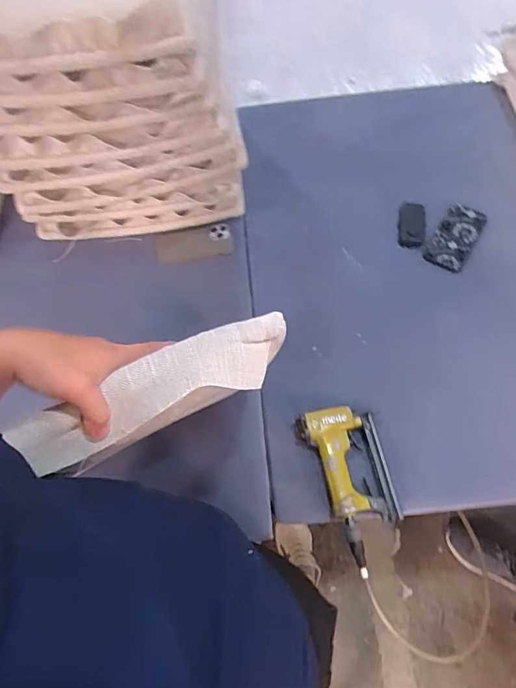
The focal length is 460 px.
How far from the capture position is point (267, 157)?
1.11 metres

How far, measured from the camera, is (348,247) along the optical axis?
1.02 meters

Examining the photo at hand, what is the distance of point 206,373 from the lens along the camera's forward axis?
43.7 centimetres

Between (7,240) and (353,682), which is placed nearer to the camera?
(7,240)

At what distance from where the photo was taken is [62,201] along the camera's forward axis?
2.887 ft

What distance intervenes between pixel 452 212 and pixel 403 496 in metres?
0.62

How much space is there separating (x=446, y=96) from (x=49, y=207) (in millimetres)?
983

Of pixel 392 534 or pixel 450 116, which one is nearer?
pixel 450 116

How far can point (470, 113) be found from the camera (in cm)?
114.3

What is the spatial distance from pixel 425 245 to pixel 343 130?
38.6 centimetres

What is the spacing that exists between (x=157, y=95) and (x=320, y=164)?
0.53 meters

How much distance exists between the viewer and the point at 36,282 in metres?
1.03

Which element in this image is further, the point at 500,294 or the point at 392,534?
the point at 392,534

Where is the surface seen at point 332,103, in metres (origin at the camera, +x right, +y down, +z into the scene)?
(0.188, -0.609, 1.157)

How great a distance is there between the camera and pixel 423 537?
1461mm

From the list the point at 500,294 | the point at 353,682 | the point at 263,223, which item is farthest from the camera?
the point at 353,682

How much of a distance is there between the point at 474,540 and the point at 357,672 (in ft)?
1.72

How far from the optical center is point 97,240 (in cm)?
100.8

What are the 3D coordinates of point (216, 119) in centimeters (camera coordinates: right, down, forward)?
(-7.0, -37.8, 77.1)

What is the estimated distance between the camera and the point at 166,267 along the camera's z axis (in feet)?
3.26

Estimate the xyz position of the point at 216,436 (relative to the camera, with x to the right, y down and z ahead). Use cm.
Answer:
(-7.1, 15.9, 78.6)

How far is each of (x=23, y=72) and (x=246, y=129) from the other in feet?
1.92

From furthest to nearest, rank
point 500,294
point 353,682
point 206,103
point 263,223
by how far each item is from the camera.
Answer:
point 353,682 → point 263,223 → point 500,294 → point 206,103
